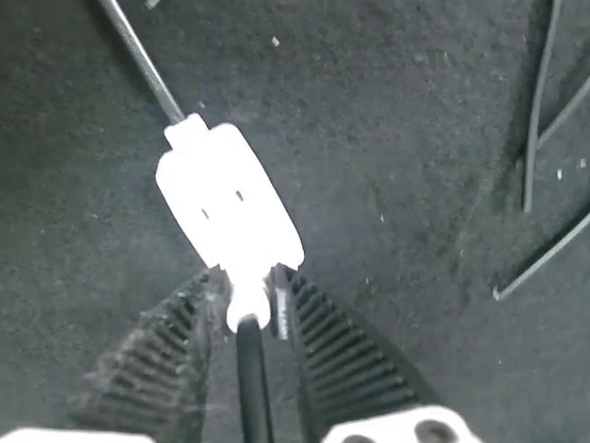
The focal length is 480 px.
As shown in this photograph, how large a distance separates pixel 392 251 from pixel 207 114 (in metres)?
0.082

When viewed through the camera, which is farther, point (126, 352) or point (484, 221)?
point (484, 221)

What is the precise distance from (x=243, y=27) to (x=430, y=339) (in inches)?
5.43

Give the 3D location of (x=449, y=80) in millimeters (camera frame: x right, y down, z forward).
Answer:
(49, -45, 157)

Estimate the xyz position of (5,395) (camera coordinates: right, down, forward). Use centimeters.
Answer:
(-10.7, 6.5, 17.9)

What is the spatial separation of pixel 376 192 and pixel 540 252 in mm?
71

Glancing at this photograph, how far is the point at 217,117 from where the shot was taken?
15.1 centimetres

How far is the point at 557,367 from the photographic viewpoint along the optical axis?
0.214 meters

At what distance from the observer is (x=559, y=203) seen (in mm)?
181

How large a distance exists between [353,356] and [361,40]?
0.317 feet

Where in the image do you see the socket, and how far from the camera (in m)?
(225,203), 0.148 m

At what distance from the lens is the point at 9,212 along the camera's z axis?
0.153 meters

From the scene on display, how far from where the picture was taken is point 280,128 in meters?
0.155

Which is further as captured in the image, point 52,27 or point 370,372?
point 52,27

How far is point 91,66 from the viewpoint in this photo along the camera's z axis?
14.0cm

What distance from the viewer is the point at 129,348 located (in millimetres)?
96

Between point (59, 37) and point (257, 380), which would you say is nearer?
point (257, 380)

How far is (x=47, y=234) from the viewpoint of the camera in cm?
15.8
